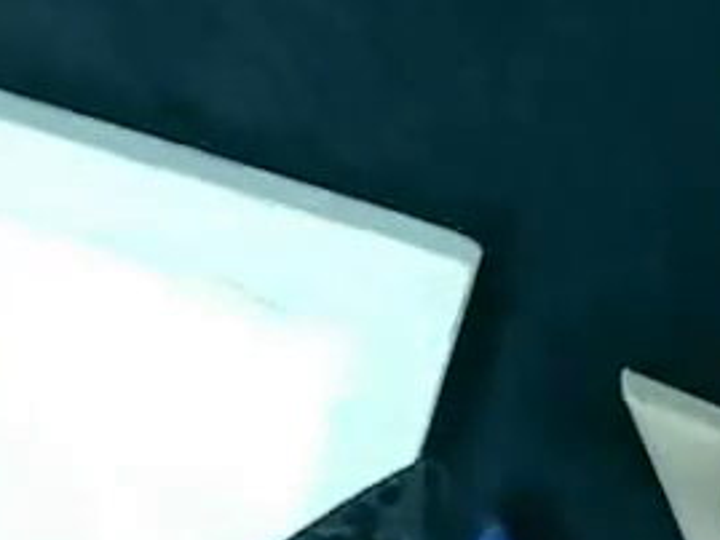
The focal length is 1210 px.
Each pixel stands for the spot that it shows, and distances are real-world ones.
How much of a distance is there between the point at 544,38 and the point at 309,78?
0.081 ft

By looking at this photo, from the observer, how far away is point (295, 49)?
0.421 feet

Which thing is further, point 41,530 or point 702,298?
point 41,530

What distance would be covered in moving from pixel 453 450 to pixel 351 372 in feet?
0.050

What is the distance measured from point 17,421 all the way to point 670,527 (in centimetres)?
7.6

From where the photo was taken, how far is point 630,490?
0.134 m

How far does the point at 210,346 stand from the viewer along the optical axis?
13.7 cm

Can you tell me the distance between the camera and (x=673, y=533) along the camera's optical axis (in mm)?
135

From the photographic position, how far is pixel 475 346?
0.437 ft

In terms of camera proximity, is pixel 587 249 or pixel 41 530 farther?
pixel 41 530

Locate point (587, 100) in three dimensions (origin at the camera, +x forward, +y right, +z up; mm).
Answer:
(123, 23, 17)

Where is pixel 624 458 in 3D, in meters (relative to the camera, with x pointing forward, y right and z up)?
(0.133, 0.030, -0.021)

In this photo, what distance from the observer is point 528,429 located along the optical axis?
0.135m

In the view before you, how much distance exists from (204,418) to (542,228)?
0.145ft

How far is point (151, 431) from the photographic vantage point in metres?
0.142

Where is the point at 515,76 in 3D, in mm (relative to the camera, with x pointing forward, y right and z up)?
(124, 16, 20)

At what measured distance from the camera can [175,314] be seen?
0.137 m

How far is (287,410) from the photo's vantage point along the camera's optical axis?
137 millimetres

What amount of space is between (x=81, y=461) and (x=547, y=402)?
5.5 centimetres
